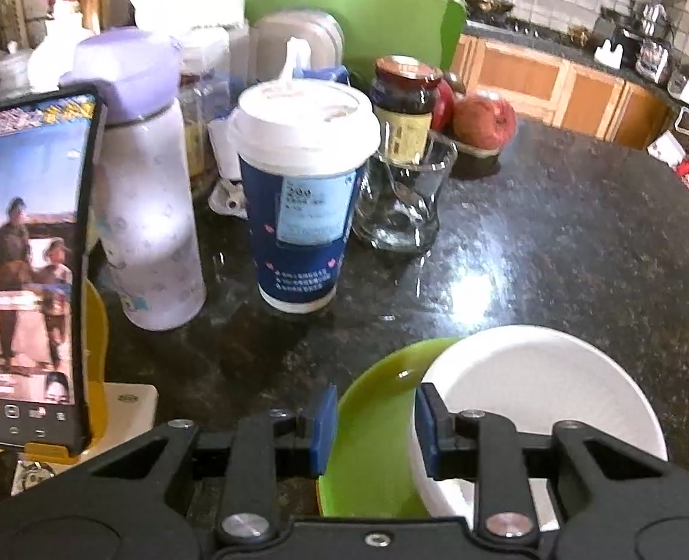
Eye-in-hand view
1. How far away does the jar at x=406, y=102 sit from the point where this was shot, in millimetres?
398
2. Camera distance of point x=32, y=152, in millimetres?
169
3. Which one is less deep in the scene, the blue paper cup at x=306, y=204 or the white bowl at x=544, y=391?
white bowl
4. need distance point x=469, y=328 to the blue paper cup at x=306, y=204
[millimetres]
163
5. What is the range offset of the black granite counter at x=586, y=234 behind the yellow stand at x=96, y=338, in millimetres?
277
